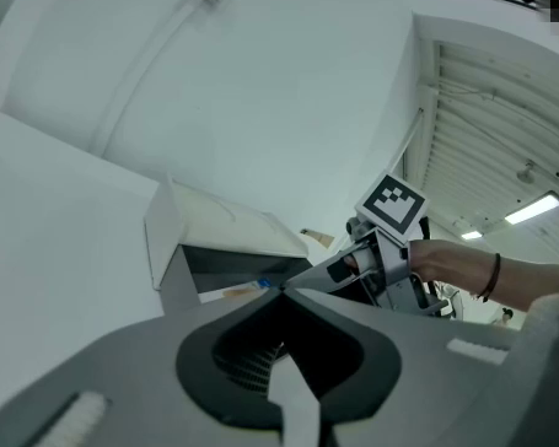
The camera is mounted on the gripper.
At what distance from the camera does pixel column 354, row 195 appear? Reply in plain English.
Pixel column 354, row 195 sits about 150.8 centimetres away.
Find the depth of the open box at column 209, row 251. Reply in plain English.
Roughly 19.4 centimetres.
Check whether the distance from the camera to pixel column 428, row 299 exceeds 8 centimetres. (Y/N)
Y
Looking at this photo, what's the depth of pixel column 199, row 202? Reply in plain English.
I'd say 25.8 centimetres.
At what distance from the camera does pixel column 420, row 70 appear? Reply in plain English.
The camera is 109.1 centimetres from pixel column 420, row 70.
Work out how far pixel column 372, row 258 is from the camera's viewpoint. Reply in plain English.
It's about 19.2 centimetres away.
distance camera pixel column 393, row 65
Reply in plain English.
I'd estimate 81.4 centimetres.
